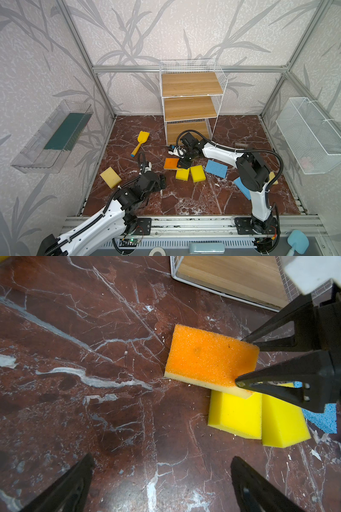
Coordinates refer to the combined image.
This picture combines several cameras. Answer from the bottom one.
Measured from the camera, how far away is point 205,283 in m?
0.263

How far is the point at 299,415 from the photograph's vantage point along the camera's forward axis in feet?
0.798

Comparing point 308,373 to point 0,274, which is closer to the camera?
point 308,373

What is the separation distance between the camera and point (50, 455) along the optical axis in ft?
0.433

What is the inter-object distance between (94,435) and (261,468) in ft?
0.800

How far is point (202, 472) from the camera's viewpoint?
190mm

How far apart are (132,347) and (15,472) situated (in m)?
0.165

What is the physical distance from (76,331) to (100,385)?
6.9 cm

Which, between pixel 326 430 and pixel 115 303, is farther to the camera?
pixel 326 430

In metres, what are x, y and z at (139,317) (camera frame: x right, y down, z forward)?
(-0.046, -0.091, 0.206)

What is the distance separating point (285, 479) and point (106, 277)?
0.397 meters

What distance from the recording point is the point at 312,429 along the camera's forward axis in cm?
30.0

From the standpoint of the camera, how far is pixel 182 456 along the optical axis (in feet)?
0.604

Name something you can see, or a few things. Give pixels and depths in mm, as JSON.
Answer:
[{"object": "yellow sponge", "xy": [236, 415], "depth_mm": 199}]

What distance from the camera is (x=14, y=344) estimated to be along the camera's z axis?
5.50 inches

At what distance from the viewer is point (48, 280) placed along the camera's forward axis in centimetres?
16.7

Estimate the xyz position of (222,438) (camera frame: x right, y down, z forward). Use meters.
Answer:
(0.074, 0.073, 0.214)
